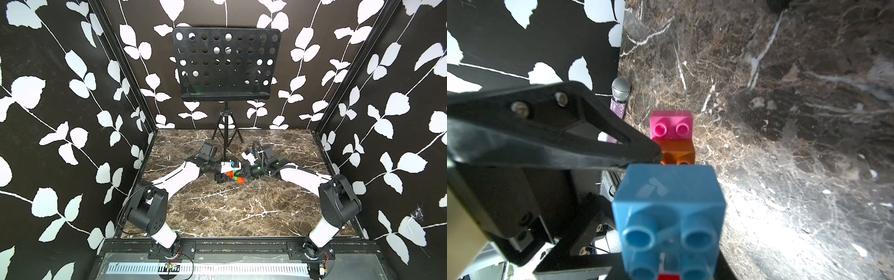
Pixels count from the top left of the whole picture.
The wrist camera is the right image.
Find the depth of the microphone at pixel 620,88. 42.3cm
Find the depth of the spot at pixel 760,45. 17.1cm
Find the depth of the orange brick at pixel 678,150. 10.3cm
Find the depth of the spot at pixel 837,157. 12.6cm
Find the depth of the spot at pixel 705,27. 23.1cm
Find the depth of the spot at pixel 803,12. 14.2cm
